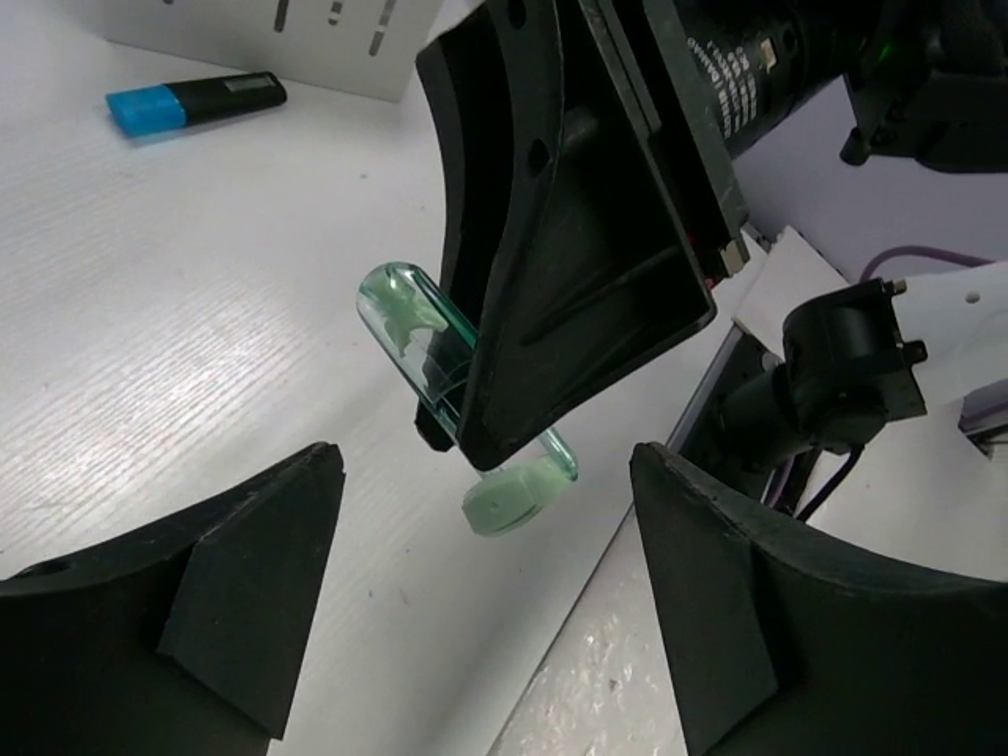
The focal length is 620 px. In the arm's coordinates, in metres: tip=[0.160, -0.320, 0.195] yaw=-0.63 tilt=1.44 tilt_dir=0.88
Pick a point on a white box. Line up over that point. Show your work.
White box: pixel (352, 46)
Going straight down, the gripper lands at: (471, 466)
Offset right in the image ≈ -0.045 m
Offset up in the image ≈ 0.340 m
Image right, in the arm's axes = (cos(yaw), sin(yaw)) = (cos(-0.63), sin(-0.63)) = (0.808, -0.589)
Image up, in the arm's axes = (-sin(yaw), cos(yaw)) = (0.589, 0.808)
Move = offset right × image right + offset up × image up = -0.045 × (0.808, -0.589) + 0.340 × (0.589, 0.808) = (0.164, 0.301) m
New position = tip + move = (0.160, -0.320) + (0.164, 0.301) = (0.324, -0.019) m
Distance to move = √(0.164² + 0.301²) = 0.343 m
Lined up before the move (within 0.02 m)? 0.343 ≥ 0.02, so no
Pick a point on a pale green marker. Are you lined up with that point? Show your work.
Pale green marker: pixel (403, 307)
Going straight down, the gripper lands at: (471, 466)
Offset right in the image ≈ -0.023 m
Offset up in the image ≈ 0.037 m
Image right, in the arm's axes = (cos(yaw), sin(yaw)) = (cos(-0.63), sin(-0.63)) = (0.808, -0.589)
Image up, in the arm's axes = (-sin(yaw), cos(yaw)) = (0.589, 0.808)
Move = offset right × image right + offset up × image up = -0.023 × (0.808, -0.589) + 0.037 × (0.589, 0.808) = (0.003, 0.043) m
New position = tip + move = (0.160, -0.320) + (0.003, 0.043) = (0.163, -0.277) m
Distance to move = √(0.003² + 0.043²) = 0.043 m
Lined up (within 0.02 m)? 0.043 ≥ 0.02, so no
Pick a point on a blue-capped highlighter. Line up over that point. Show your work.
Blue-capped highlighter: pixel (159, 109)
Going straight down, the gripper lands at: (471, 466)
Offset right in the image ≈ -0.136 m
Offset up in the image ≈ 0.251 m
Image right, in the arm's axes = (cos(yaw), sin(yaw)) = (cos(-0.63), sin(-0.63)) = (0.808, -0.589)
Image up, in the arm's axes = (-sin(yaw), cos(yaw)) = (0.589, 0.808)
Move = offset right × image right + offset up × image up = -0.136 × (0.808, -0.589) + 0.251 × (0.589, 0.808) = (0.038, 0.283) m
New position = tip + move = (0.160, -0.320) + (0.038, 0.283) = (0.198, -0.037) m
Distance to move = √(0.038² + 0.283²) = 0.286 m
Lined up before the move (within 0.02 m)? 0.286 ≥ 0.02, so no
